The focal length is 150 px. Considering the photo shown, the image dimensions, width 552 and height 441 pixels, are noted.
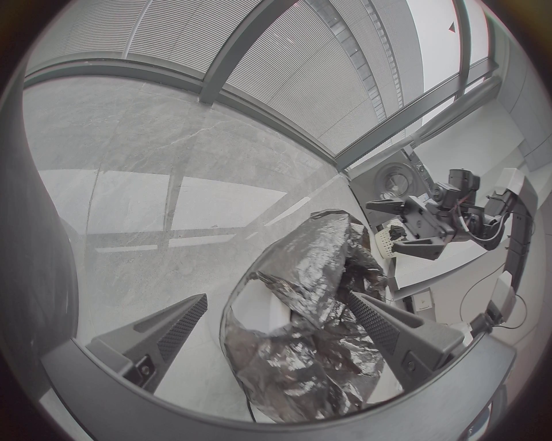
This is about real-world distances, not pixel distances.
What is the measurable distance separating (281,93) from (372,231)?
1544mm

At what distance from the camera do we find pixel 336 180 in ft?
4.278

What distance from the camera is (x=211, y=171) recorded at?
382 mm

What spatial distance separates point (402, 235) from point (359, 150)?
3.183 ft

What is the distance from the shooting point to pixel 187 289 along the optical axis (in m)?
0.232

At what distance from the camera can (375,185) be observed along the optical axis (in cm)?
138.9

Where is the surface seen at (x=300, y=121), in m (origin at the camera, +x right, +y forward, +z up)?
(0.173, 0.940, 0.719)

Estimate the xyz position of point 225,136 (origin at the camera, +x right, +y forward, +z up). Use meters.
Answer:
(-0.187, 0.488, 0.312)

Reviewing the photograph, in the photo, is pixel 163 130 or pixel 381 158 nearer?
pixel 163 130

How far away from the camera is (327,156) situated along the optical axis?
4.438 feet

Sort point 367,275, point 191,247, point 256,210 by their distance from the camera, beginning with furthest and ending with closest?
point 256,210 → point 191,247 → point 367,275

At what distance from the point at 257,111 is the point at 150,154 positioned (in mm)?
661

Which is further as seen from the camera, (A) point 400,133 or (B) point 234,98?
(A) point 400,133

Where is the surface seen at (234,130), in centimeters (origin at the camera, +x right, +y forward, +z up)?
(-17.2, 54.8, 37.8)

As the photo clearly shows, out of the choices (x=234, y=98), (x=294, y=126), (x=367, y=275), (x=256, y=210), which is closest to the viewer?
(x=367, y=275)

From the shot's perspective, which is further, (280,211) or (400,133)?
(400,133)

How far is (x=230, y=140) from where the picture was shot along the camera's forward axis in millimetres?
502

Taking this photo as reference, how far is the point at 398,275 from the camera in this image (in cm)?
113.6

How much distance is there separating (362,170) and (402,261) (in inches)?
45.66

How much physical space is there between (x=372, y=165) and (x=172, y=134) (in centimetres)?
183.8

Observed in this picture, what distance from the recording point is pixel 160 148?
0.967ft

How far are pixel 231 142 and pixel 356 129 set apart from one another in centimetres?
127.7

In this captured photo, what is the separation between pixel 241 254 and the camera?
0.344 m
